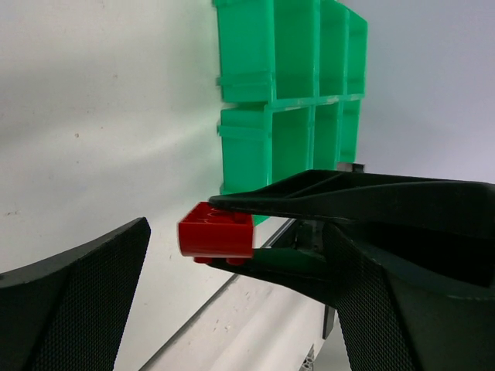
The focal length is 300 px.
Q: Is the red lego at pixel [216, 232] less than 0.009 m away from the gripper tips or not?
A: no
